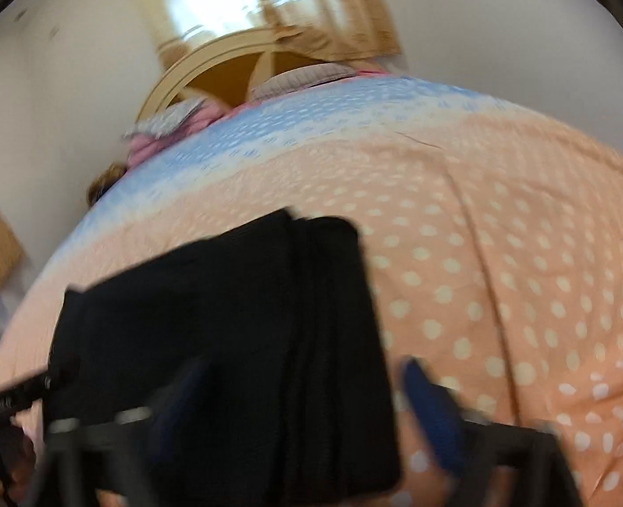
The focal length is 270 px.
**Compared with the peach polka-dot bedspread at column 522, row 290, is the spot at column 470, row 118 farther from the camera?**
yes

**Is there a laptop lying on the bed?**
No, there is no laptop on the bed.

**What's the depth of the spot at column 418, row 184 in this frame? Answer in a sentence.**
The spot at column 418, row 184 sits 18.8 cm from the camera.

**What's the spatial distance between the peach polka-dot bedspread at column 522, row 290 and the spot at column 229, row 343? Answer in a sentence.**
The distance of the peach polka-dot bedspread at column 522, row 290 from the spot at column 229, row 343 is about 14.1 cm.

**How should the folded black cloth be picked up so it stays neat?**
Support it from underneath and keep it level so that the folds don't come undone.

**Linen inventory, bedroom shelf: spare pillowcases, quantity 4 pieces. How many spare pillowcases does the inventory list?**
4 pieces

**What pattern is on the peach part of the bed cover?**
It has a pattern of pale polka dots.

